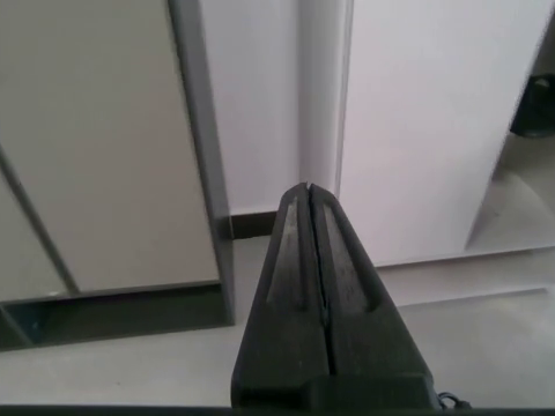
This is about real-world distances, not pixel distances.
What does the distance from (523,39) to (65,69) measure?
1.446 ft

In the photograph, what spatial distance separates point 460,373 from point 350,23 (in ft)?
1.646

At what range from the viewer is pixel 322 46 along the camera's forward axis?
0.426m

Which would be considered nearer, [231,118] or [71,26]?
[71,26]

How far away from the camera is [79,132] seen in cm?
37.6

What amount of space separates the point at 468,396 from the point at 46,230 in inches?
23.66

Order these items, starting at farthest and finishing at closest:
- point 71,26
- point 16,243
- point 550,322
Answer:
point 550,322 → point 16,243 → point 71,26

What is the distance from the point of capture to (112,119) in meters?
0.372

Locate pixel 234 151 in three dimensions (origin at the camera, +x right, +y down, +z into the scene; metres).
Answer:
(-0.076, -0.098, 0.666)

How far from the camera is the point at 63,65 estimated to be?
33.7cm

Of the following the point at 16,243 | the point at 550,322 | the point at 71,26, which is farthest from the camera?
the point at 550,322

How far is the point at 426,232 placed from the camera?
0.527 meters

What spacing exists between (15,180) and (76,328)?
0.295 m

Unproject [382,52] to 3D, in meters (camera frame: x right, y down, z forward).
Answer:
(0.101, -0.151, 0.366)

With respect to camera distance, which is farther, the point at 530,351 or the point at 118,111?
the point at 530,351

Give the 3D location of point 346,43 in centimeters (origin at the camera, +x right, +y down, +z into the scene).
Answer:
(6.5, -15.6, 35.9)

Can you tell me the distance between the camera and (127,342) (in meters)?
0.591

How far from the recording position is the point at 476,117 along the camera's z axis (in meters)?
0.422

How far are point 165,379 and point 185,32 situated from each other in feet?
1.520

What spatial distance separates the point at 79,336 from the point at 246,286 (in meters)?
0.281

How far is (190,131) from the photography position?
15.44 inches

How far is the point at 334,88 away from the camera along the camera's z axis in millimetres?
391
